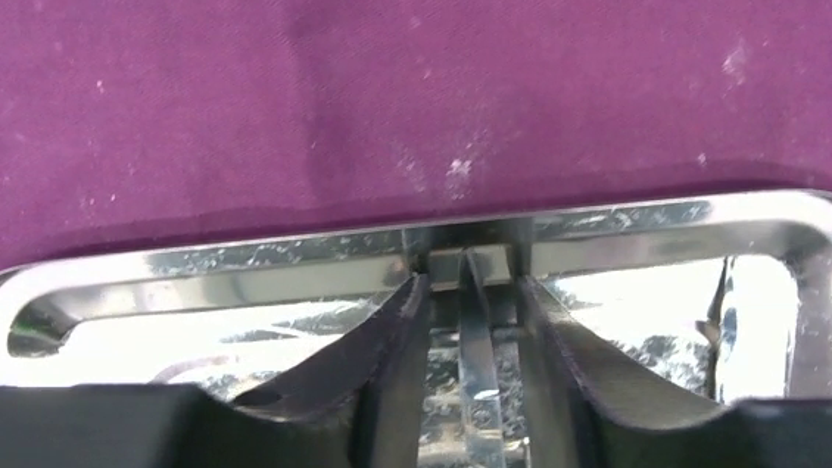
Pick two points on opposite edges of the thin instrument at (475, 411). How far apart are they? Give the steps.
True span ~ 1.1 cm
Endpoints: (461, 413), (501, 409)
Span in the image = sqrt((501 - 461)**2 + (413 - 409)**2) = 40 px
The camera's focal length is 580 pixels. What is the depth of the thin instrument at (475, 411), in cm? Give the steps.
Depth = focal length * true span / span in the image = 580 * 1.1 / 40 = 15.9 cm
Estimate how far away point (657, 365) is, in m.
0.159
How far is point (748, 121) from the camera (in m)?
0.137
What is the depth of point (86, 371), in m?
0.156
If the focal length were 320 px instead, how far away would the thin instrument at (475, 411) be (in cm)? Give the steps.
Depth = focal length * true span / span in the image = 320 * 1.1 / 40 = 8.8 cm
